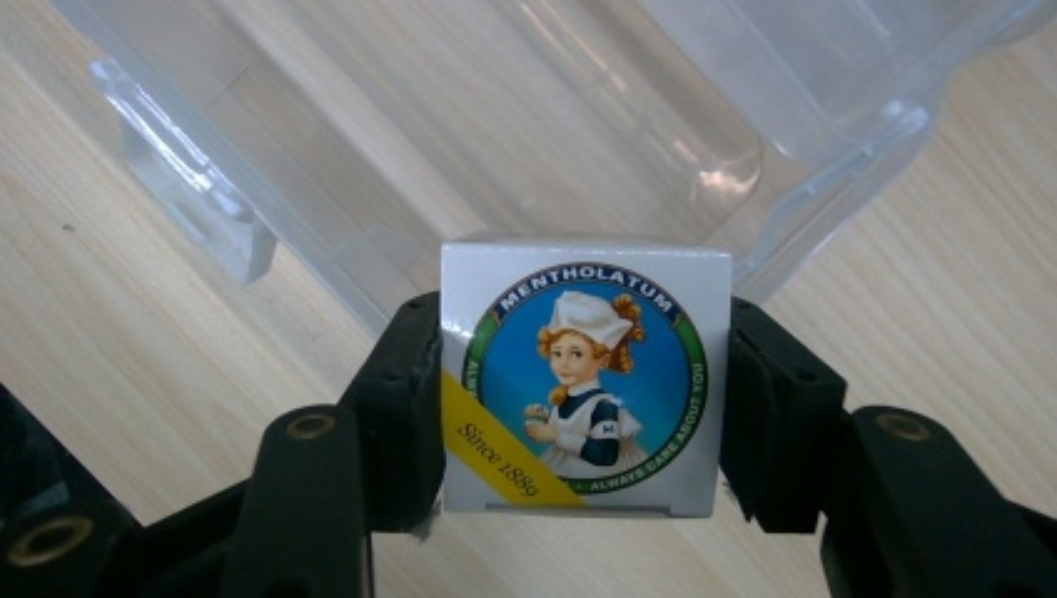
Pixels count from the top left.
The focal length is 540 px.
**Question:** Determine the physical width of the small printed box.
**Answer:** approx. 45 millimeters

**Question:** The small printed box is how far from the camera?
**Answer:** approx. 85 millimeters

